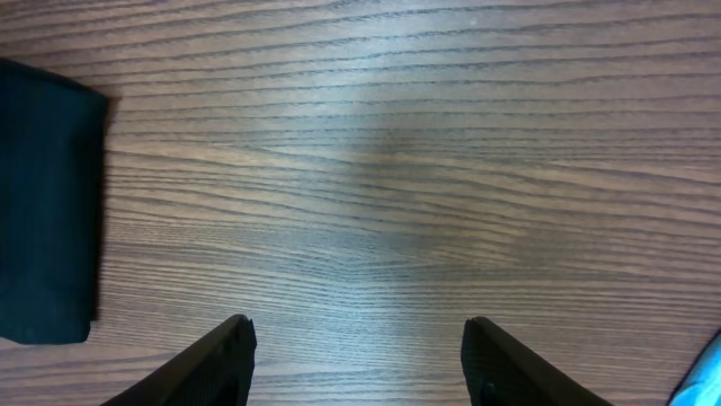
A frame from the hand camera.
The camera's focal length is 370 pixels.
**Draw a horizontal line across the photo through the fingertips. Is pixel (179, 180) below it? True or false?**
False.

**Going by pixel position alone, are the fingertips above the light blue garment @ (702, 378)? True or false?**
True.

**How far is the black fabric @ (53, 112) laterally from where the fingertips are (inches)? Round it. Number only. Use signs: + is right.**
-7

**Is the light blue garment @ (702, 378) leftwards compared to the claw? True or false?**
False.

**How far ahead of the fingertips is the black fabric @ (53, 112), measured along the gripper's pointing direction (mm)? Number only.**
154

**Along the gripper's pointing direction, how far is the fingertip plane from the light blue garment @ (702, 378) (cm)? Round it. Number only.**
11

